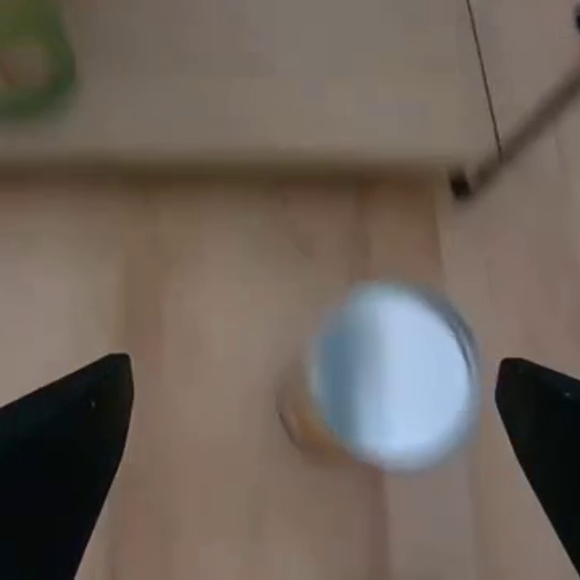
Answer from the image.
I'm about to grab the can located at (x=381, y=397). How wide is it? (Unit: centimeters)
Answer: 6.6
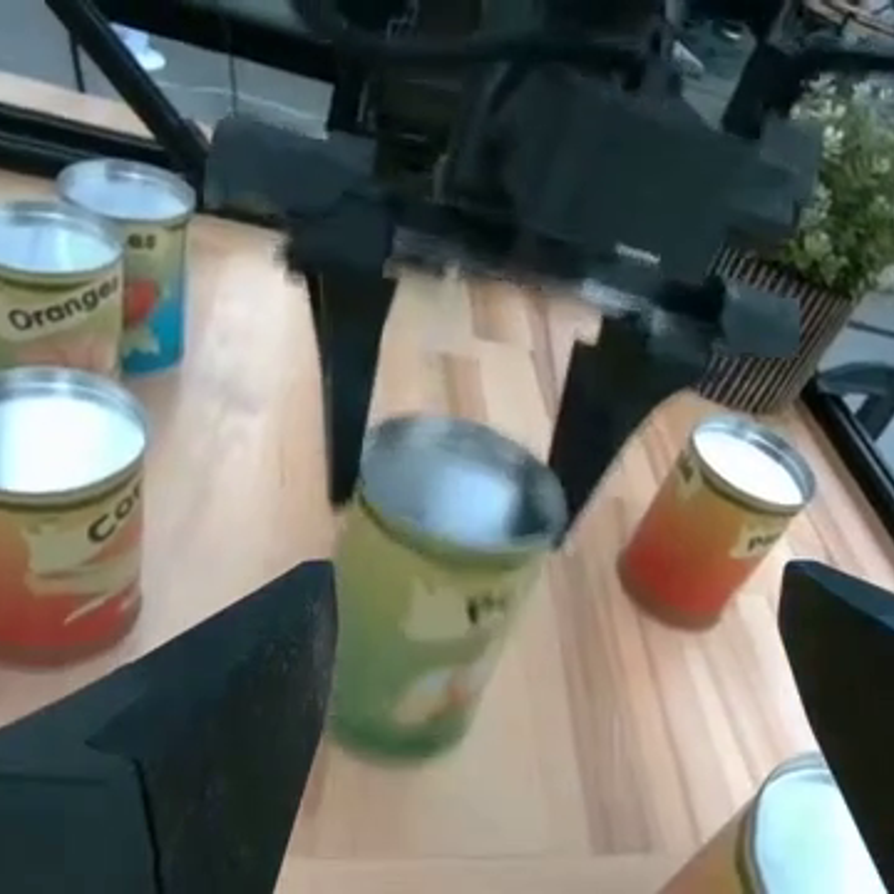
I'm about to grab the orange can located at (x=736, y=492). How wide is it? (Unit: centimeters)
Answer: 6.1
